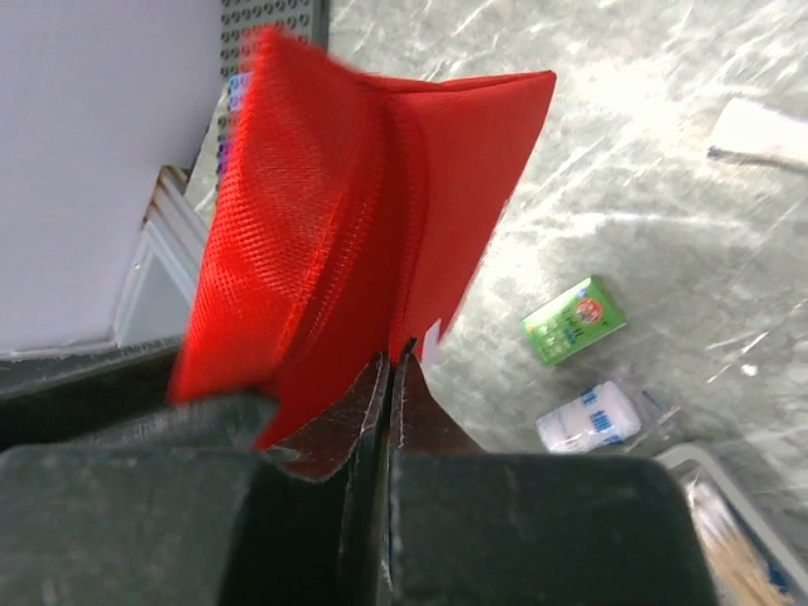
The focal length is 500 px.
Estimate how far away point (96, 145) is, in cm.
52.0
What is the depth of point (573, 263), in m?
0.320
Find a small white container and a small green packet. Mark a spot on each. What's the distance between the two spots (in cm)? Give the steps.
Small white container: pixel (601, 417), depth ≈ 28.7 cm
Small green packet: pixel (582, 314), depth ≈ 30.3 cm
Gap in the image plane ≈ 5.9 cm
Depth gap = 30.3 - 28.7 = 1.6 cm
Distance = √(gap in the image plane² + depth gap²) = √(5.9² + 1.6²) = 6.1 cm
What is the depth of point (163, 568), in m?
0.029
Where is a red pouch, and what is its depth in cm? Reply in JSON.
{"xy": [369, 186], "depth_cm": 11.7}
